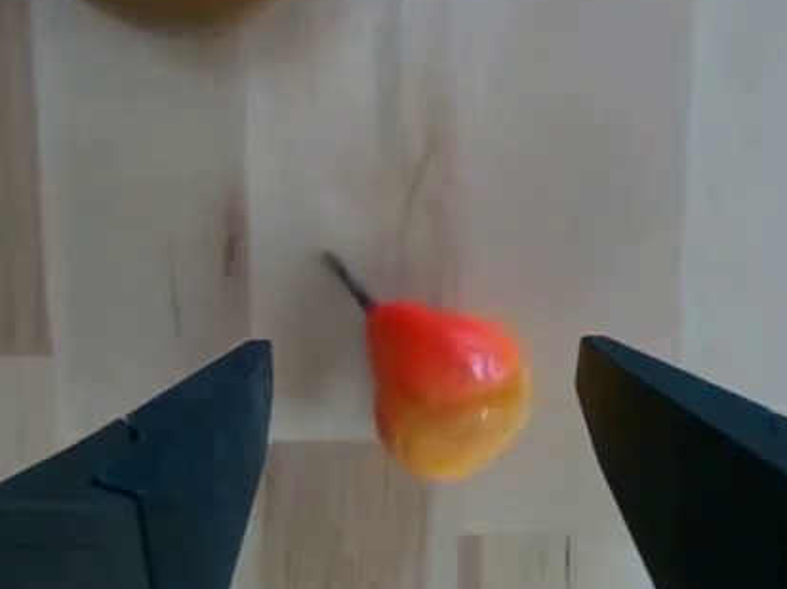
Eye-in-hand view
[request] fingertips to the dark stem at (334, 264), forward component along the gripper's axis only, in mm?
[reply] About 25 mm.
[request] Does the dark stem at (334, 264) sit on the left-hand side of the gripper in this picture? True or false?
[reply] True.
